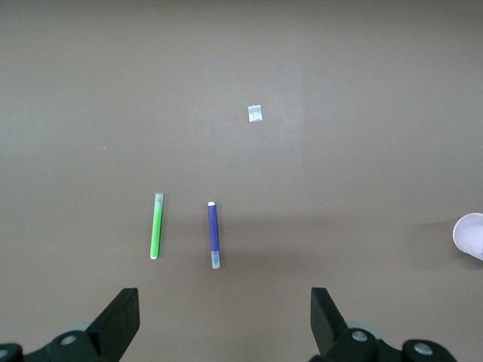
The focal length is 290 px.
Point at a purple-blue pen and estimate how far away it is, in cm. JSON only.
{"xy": [214, 235], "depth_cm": 57.0}
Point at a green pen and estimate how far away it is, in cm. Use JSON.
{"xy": [157, 226], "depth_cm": 57.5}
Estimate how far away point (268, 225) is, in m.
0.573
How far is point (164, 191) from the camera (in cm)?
57.7
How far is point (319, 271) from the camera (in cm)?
57.5
